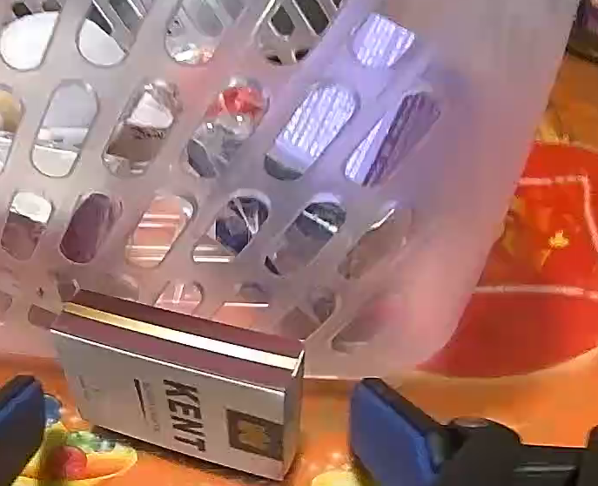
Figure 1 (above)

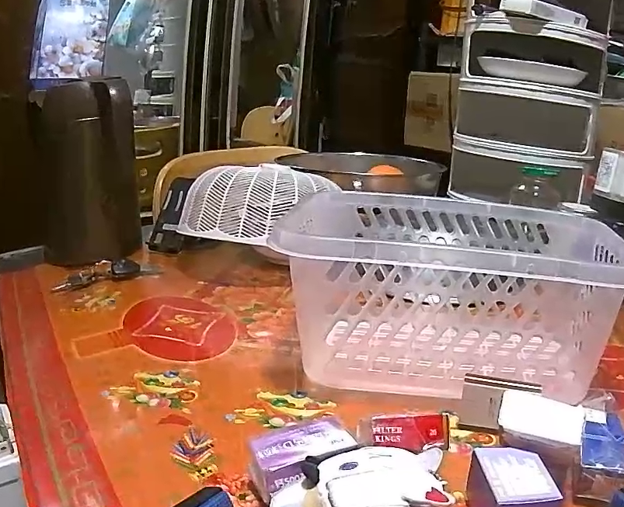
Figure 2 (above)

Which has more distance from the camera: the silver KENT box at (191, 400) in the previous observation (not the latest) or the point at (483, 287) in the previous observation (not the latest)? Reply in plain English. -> The point at (483, 287) in the previous observation (not the latest) is more distant.
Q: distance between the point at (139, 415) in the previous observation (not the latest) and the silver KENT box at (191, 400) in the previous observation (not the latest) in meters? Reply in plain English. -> Around 0.020 m, point to point.
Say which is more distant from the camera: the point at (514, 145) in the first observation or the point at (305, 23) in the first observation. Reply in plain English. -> The point at (514, 145) in the first observation, I'd say.
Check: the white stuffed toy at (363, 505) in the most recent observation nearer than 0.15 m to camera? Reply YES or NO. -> NO
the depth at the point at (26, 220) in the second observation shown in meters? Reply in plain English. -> About 1.144 m.
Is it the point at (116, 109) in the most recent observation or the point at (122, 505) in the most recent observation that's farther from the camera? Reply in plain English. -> The more distant is the point at (116, 109) in the most recent observation.
